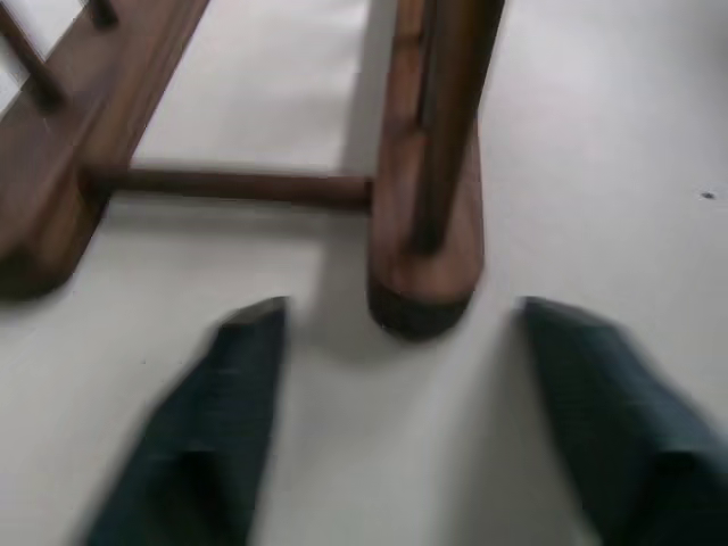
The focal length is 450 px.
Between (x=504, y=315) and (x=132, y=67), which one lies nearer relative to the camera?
(x=504, y=315)

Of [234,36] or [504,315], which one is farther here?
[234,36]

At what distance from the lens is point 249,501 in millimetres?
72

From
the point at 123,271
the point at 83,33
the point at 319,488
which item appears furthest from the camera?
the point at 83,33

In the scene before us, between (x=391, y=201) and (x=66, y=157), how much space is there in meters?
0.08

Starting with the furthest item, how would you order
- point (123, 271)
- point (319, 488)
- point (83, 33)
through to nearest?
point (83, 33) > point (123, 271) > point (319, 488)

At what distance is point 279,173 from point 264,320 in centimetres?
4.0

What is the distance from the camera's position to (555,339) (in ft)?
0.29

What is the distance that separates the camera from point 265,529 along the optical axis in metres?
0.08

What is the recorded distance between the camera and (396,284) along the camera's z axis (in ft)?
0.28

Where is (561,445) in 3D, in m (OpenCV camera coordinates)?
(0.037, 0.032, 0.083)

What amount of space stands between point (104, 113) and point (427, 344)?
0.341 ft

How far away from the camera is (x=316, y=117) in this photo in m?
0.14

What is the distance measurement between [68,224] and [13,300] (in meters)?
0.02

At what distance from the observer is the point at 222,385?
6.9cm

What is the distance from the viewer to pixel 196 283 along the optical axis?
0.352 ft

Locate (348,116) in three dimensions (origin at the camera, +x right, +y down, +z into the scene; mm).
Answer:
(-5, -49, 137)

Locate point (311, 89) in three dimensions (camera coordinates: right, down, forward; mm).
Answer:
(-17, -60, 144)

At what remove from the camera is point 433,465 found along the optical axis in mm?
87

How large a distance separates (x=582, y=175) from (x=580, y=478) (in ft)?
0.27

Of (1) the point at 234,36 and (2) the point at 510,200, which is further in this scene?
(1) the point at 234,36

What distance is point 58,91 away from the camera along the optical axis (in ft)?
0.38

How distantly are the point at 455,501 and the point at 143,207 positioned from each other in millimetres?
105
